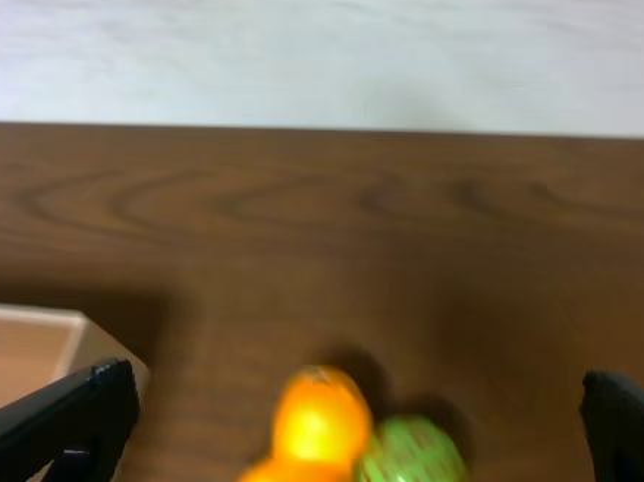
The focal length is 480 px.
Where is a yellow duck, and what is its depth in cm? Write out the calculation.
Location: (322, 429)
Edges: (274, 425), (351, 468)
Span in pixels = √((351 - 274)² + (468 - 425)²) = 88 px
True span ≈ 5.4 cm
Depth = focal length × true span / span in pixels = 480 × 5.4 / 88 = 29.5 cm
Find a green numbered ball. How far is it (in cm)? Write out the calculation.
Location: (410, 462)
Edges: (364, 454), (459, 454)
Span in pixels = 459 - 364 = 95 px
True span ≈ 5.7 cm
Depth = focal length × true span / span in pixels = 480 × 5.7 / 95 = 28.8 cm
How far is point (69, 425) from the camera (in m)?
0.07
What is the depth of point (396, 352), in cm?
37.3
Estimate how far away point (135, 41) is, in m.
0.43
